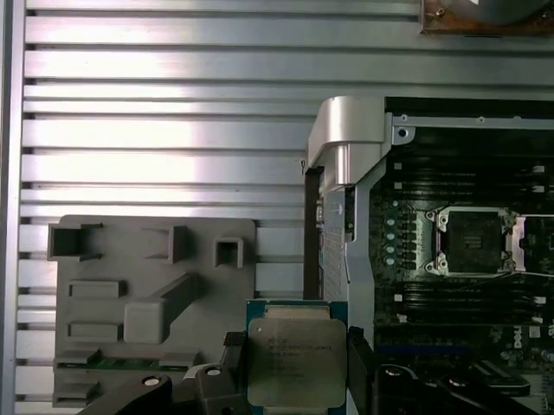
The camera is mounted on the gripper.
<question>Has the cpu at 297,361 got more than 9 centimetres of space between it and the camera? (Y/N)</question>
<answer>Y</answer>
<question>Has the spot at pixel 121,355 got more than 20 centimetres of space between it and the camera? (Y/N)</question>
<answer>Y</answer>
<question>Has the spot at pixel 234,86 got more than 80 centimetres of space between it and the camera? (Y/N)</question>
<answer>N</answer>
